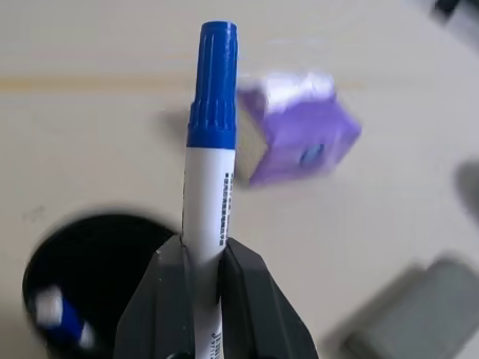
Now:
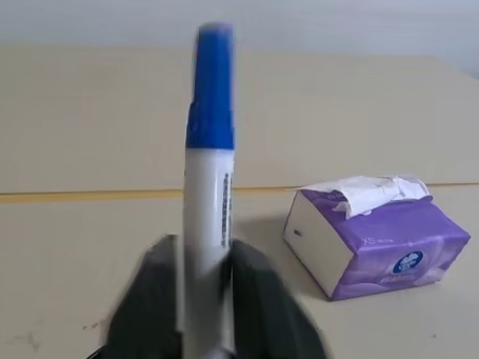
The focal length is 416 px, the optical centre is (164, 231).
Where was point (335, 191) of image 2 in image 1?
[257, 90]
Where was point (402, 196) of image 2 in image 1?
[313, 95]
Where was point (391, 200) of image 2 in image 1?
[303, 99]
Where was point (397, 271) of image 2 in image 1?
[303, 161]
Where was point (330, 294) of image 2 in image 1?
[246, 183]
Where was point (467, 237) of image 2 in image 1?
[360, 131]
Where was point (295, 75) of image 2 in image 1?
out of view
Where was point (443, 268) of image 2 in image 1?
[339, 159]
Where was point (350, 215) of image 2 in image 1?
[267, 113]
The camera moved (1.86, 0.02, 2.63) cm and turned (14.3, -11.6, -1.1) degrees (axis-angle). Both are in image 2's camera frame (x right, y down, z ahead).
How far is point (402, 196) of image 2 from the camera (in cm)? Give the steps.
Same point in image 1: (313, 95)
Lens distortion: small
With the camera's turn undone = (313, 95) rotated by (-14.3, 11.6, 1.1) degrees = (408, 200)
Disparity in x = 408 - 402 = 6 px, too small to triangulate
Estimated depth ≈ 35.2 cm
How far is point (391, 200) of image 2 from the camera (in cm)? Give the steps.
Same point in image 1: (303, 99)
Lens distortion: small
With the camera's turn undone = (303, 99) rotated by (-14.3, 11.6, 1.1) degrees = (397, 204)
Disparity in x = 397 - 391 = 6 px, too small to triangulate
Estimated depth ≈ 34.6 cm
